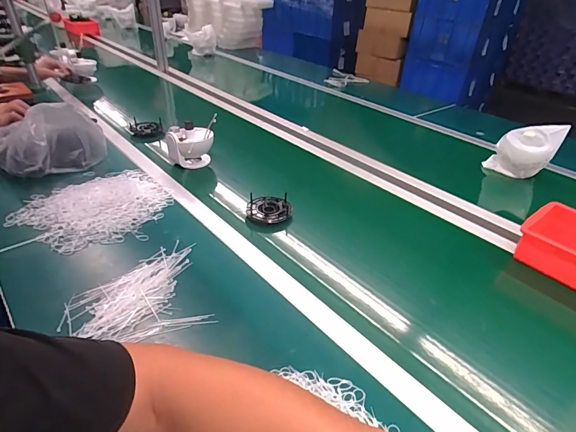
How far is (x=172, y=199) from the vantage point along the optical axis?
0.841m

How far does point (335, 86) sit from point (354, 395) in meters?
1.573

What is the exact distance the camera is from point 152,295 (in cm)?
59.7

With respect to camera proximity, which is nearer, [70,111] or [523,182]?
[70,111]

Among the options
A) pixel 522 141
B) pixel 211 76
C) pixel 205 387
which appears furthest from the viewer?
pixel 211 76

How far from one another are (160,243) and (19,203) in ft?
1.112

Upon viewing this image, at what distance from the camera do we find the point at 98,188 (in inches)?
31.98

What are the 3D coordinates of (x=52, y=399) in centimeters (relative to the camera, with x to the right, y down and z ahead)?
(-16.0, 12.5, 25.2)

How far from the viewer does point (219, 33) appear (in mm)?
2253

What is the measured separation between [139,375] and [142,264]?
378 millimetres

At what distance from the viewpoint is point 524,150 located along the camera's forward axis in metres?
0.950

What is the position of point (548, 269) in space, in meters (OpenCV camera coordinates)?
(0.489, 0.101, 0.663)

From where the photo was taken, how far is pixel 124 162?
0.980 meters

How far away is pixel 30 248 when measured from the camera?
68.7 cm

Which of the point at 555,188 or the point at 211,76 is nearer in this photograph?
the point at 555,188

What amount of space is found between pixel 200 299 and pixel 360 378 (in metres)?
0.279

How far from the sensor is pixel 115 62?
2.024m

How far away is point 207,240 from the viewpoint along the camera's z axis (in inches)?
28.30

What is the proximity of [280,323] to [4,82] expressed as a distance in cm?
127.4

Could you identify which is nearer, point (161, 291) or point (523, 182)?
point (161, 291)

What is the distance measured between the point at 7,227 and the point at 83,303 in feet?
0.996

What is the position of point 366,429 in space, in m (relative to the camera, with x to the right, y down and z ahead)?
(0.068, 0.185, 0.309)

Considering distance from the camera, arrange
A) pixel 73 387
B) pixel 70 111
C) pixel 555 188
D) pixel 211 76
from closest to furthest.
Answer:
pixel 73 387 < pixel 70 111 < pixel 555 188 < pixel 211 76
